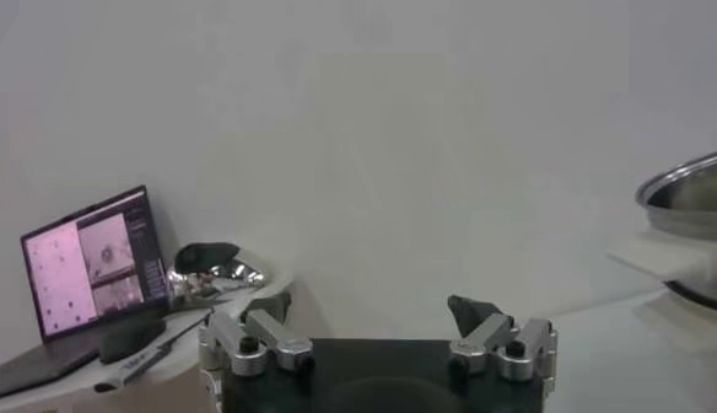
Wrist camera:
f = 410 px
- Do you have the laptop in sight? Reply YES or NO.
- YES
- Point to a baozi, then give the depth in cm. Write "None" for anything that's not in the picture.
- None
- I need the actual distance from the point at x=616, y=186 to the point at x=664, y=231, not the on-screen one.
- 34.9 centimeters
